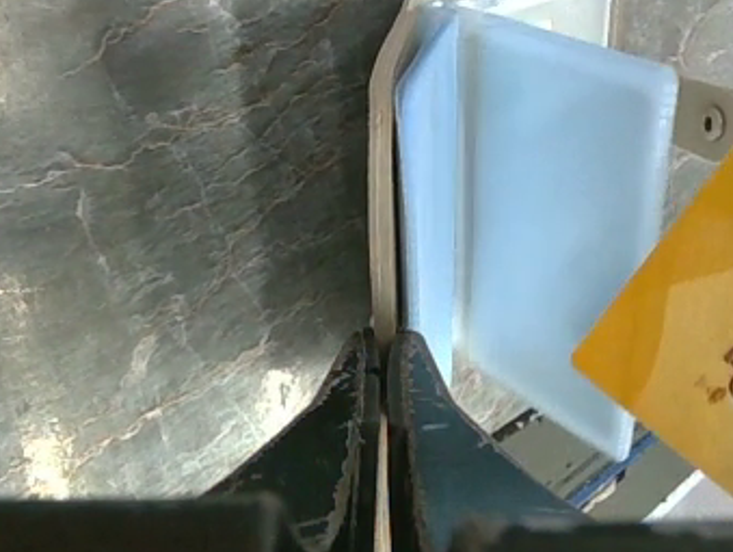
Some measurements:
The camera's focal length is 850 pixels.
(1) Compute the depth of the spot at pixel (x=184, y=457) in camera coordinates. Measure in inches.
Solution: 7.6 in
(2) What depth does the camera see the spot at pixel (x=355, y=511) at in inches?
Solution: 3.0 in
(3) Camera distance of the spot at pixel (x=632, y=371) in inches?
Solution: 6.8 in
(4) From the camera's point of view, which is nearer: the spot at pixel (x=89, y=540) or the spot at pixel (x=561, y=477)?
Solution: the spot at pixel (x=89, y=540)
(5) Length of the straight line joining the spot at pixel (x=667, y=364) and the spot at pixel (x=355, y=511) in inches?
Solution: 4.3 in
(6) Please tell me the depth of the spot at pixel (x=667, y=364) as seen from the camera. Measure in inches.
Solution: 6.6 in
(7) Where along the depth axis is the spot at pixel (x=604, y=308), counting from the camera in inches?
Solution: 7.0 in
